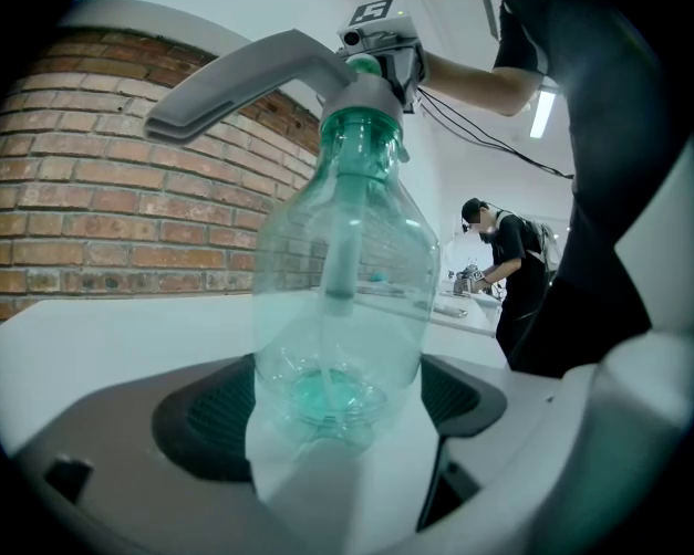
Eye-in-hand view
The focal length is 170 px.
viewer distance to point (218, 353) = 6 in
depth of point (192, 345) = 6 in
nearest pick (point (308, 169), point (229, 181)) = Point (229, 181)
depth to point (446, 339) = 11 in
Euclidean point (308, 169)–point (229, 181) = 12 in
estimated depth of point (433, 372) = 3 in
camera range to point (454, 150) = 88 in
